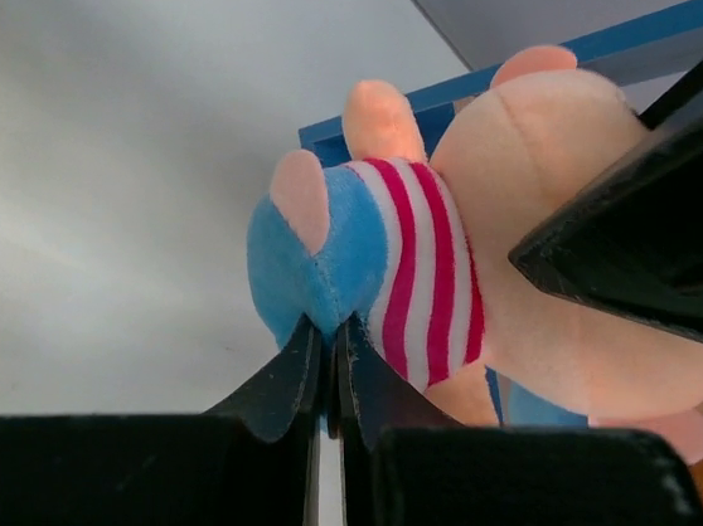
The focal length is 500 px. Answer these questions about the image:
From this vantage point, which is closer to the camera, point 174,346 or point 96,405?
point 96,405

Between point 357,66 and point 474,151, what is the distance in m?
0.292

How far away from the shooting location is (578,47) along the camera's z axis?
21.9cm

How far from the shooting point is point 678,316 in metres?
0.093

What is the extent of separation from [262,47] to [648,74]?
0.776 feet

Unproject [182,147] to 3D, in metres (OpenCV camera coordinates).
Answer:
(-0.102, -0.070, 0.295)

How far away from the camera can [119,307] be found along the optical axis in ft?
0.874

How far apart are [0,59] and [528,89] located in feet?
0.790

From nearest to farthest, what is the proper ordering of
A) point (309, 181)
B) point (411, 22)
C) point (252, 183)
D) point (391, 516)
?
point (391, 516) → point (309, 181) → point (252, 183) → point (411, 22)

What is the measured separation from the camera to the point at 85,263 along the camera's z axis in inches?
10.04

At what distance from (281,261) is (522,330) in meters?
0.072

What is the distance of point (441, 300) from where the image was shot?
0.478 feet

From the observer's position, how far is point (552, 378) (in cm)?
14.2

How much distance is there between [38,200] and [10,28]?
0.275 feet

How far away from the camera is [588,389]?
138 mm

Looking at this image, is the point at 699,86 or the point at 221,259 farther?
the point at 221,259

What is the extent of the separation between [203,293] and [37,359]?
0.095 m

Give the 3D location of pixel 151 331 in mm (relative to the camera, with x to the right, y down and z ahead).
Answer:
(-114, 39, 279)

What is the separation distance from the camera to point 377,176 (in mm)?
145

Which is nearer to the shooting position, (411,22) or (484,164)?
(484,164)

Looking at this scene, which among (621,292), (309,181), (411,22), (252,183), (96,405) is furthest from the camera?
(411,22)

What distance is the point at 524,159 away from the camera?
0.447 ft

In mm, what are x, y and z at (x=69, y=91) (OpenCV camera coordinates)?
(-146, -89, 251)
